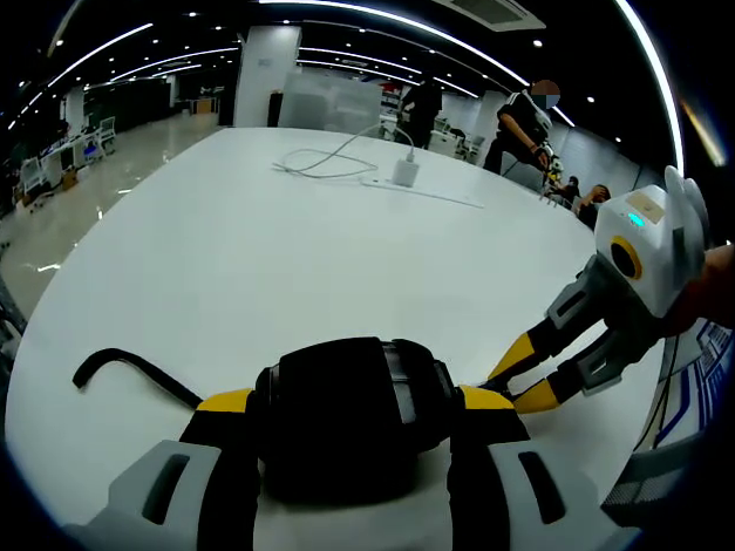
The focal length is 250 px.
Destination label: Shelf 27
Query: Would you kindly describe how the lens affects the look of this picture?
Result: The image has a strong wide-angle, fisheye distortion, with curved lines and dark corners.
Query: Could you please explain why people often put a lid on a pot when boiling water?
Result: A lid keeps the heat in, so the water boils sooner and less energy is used.
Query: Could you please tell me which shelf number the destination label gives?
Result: The label gives shelf 27.
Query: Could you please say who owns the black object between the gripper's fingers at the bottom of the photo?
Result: I'm sorry, but the photo can't show who owns that black object.
Query: What's the depth of the spot located at (344, 385) in this frame, in cm?
Result: 7.2
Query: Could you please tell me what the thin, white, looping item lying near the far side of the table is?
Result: A white cable.
